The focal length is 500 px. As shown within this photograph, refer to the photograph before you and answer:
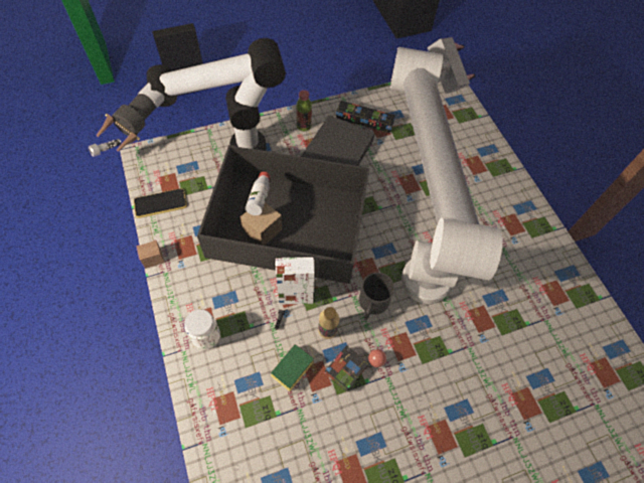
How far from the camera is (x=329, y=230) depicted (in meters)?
1.415

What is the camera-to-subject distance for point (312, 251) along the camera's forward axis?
138.2cm

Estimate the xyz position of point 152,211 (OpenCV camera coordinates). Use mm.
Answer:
(-480, -84, 1420)

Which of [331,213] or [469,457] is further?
[331,213]

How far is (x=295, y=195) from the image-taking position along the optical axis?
146.9 cm

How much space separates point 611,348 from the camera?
1278mm

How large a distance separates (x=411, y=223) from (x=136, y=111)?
84.0 centimetres

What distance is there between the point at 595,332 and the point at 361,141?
2.731 ft

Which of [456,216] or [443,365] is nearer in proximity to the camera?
[456,216]

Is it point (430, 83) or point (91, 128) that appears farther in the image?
point (91, 128)

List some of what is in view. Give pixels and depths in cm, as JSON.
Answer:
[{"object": "box", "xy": [339, 143], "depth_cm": 152.7}, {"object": "bottle", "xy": [304, 112], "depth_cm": 151.6}, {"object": "ball", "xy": [377, 358], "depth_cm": 120.3}]

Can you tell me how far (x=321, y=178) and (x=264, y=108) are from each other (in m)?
1.376

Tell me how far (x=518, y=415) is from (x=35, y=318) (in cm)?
187.8

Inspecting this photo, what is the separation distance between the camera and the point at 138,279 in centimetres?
217.8

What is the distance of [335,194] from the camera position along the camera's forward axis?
1.475 meters

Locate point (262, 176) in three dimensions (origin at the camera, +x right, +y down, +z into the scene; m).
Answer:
(-0.164, -0.178, 1.376)

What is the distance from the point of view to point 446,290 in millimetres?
1303

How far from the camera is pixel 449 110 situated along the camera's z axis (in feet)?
5.440
